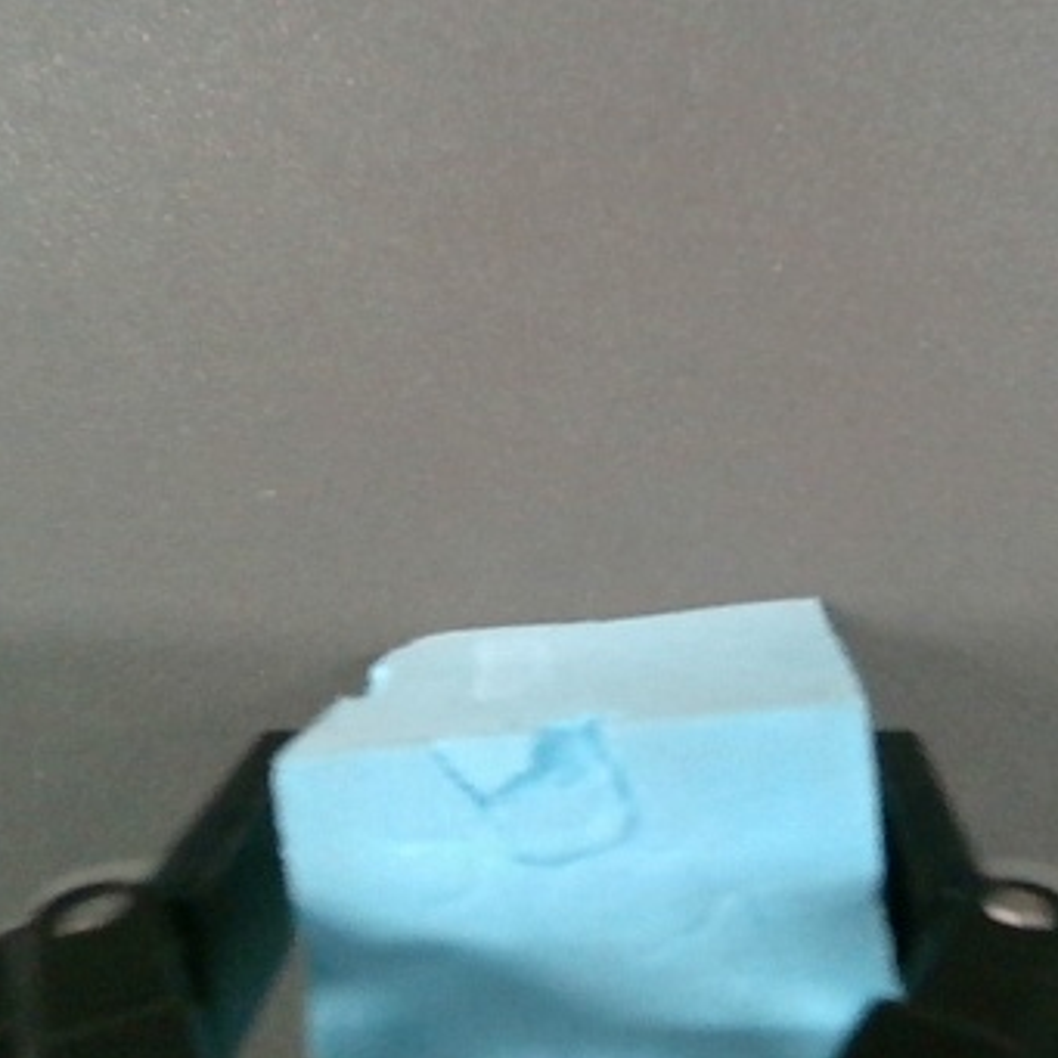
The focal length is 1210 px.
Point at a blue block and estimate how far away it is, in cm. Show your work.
Location: (584, 848)
Edges: (296, 901), (880, 846)
Span in pixels = √((880 - 296)² + (901 - 846)²) = 587 px
Real span ≈ 6.0 cm
Distance from the camera = focal length × real span / span in pixels = 1210 × 6.0 / 587 = 12.4 cm
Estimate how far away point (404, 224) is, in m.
0.18
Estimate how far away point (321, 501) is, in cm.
18.1
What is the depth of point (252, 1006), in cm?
13.4
